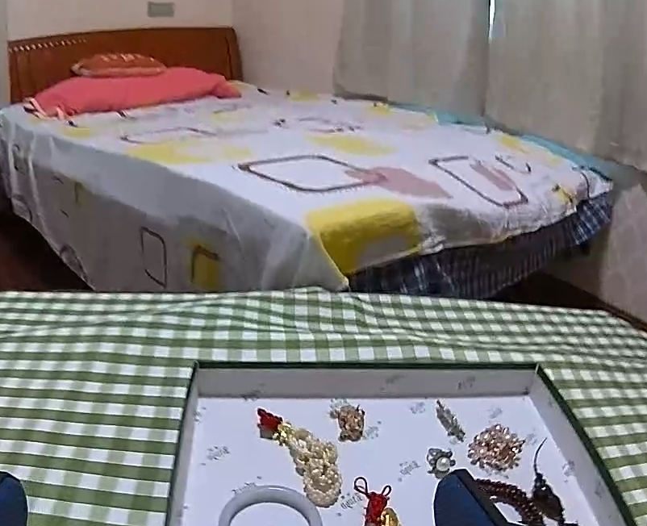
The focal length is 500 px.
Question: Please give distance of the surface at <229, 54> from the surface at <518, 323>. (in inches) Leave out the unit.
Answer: 103.9

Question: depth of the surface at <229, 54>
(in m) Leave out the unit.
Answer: 2.771

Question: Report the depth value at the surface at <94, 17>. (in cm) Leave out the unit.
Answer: 216.3

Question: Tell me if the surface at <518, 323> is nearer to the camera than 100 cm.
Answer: yes

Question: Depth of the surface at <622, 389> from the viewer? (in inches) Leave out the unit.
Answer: 18.9

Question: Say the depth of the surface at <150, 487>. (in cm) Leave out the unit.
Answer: 30.9

